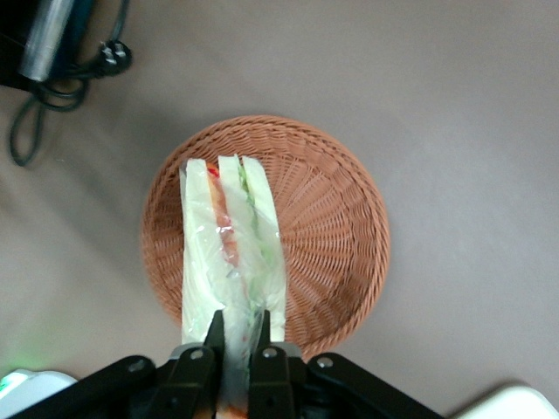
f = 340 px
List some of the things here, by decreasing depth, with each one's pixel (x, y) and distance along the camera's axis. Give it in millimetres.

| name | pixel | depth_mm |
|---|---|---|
| brown wicker basket | [334, 228] | 414 |
| black electronic device | [40, 53] | 346 |

